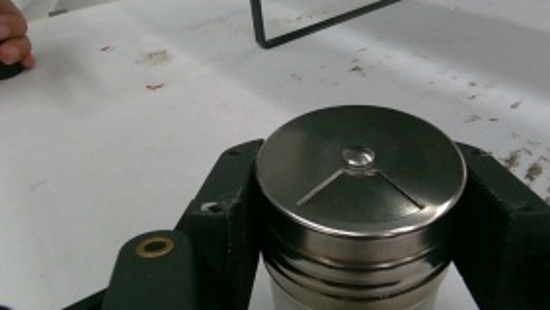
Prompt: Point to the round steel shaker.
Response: (357,238)

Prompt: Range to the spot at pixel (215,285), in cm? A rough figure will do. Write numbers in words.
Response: seven centimetres

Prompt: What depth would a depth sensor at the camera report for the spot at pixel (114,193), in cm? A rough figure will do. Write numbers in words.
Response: twenty-one centimetres

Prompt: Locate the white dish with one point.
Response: not in this picture

